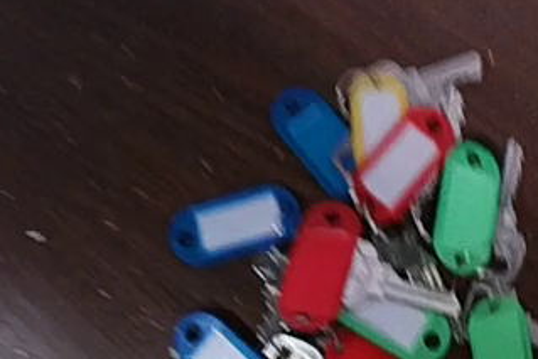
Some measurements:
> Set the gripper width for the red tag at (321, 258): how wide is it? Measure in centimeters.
2.0
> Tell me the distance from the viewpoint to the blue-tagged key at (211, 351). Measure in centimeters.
19.8
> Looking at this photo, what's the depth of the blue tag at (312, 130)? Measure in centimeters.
21.0
